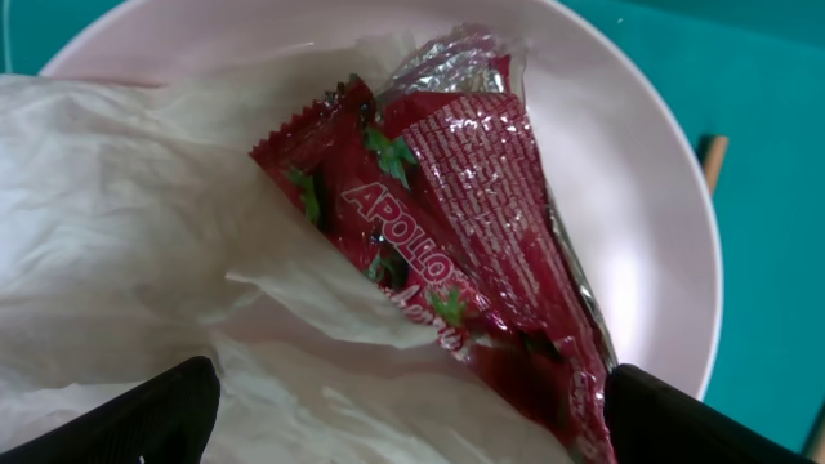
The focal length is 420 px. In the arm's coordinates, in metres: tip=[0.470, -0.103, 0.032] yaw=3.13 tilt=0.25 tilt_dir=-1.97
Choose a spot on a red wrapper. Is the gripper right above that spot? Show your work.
Red wrapper: at (417, 187)
Spot straight below the gripper: (406, 353)
Error right in the image ≈ 0.001 m
Error up in the image ≈ 0.043 m
Image right, in the arm's axes = (cos(yaw), sin(yaw)) = (cos(3.13), sin(3.13)) = (-1.000, 0.012)
Image up, in the arm's axes = (-sin(yaw), cos(yaw)) = (-0.012, -1.000)
Move = error right * image right + error up * image up = 0.001 * (-1.000, 0.012) + 0.043 * (-0.012, -1.000) = (-0.002, -0.043) m
New position = tip + move = (0.470, -0.103) + (-0.002, -0.043) = (0.468, -0.146) m
Distance to move = sqrt((-0.002)^2 + (-0.043)^2) = 0.043 m
Lined up (within 0.02 m)? 0.043 >= 0.02, so no
